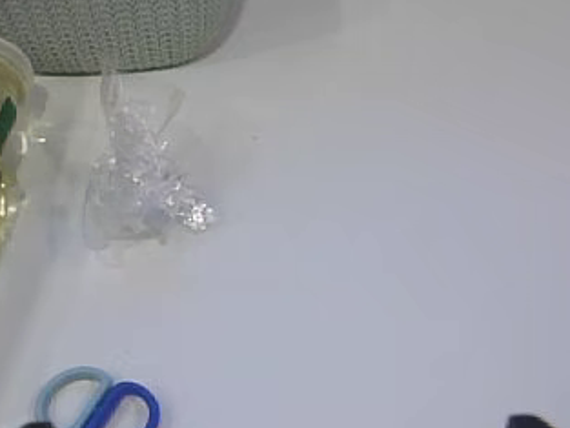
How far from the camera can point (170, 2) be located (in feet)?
1.524

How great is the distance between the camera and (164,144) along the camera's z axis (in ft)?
1.542

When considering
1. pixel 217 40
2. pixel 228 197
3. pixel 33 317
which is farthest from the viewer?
pixel 217 40

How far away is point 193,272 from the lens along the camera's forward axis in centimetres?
41.6

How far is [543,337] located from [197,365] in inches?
5.95

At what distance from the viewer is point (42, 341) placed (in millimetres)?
394

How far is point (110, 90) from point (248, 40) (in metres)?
0.086

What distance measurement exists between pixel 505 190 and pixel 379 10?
5.96 inches

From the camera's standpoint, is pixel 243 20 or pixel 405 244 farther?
pixel 243 20

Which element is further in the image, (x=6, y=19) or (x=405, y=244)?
(x=6, y=19)

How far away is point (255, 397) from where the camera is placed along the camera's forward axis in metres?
0.372

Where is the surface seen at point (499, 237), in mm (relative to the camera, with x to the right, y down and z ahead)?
(102, 11, 424)

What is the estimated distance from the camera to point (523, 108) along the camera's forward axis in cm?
48.0

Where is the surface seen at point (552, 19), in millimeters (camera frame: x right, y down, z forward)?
(155, -112, 526)

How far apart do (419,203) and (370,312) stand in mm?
70

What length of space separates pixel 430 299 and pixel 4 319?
0.192 meters

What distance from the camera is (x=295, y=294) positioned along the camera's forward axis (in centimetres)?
40.6

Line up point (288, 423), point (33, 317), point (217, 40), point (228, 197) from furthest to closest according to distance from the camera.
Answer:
point (217, 40) → point (228, 197) → point (33, 317) → point (288, 423)

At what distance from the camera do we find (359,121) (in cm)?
47.7

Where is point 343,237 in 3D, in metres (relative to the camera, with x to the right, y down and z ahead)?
(0.028, 0.011, 0.427)

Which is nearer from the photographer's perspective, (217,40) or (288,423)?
(288,423)

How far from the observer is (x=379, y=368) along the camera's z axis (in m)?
0.380

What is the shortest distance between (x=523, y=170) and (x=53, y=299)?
9.37 inches
